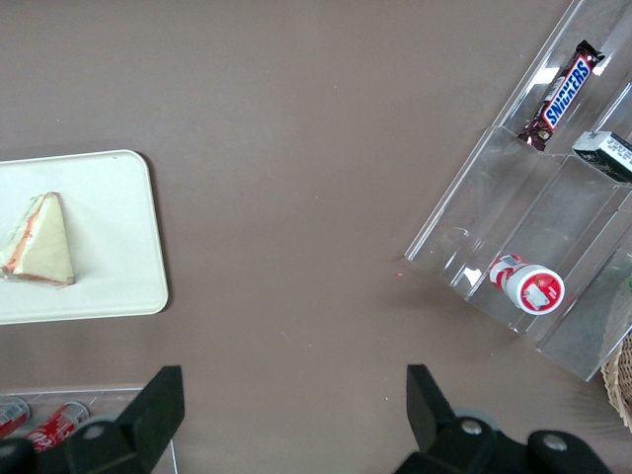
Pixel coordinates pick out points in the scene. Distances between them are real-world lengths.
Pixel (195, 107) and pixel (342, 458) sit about 0.611 metres from each other.
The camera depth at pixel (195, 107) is 0.579 metres.
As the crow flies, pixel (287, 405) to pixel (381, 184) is 0.393 metres.
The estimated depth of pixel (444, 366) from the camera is 0.623 metres.
